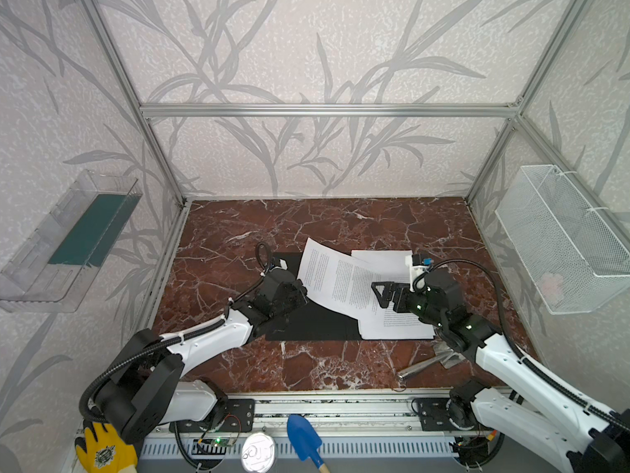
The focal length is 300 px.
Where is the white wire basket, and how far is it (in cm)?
(592, 272), 60.1 cm
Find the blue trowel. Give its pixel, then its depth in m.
(305, 439), 0.719 m
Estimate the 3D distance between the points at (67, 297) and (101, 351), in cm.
37.1
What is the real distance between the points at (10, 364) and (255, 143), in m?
0.83
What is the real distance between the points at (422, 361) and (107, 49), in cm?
118.5
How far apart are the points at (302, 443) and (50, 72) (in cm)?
100.6
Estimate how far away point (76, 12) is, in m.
0.73
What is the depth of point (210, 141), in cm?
107.1
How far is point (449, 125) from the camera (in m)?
1.04
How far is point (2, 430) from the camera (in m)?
0.56
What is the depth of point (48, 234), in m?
0.66
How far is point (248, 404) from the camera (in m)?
0.76
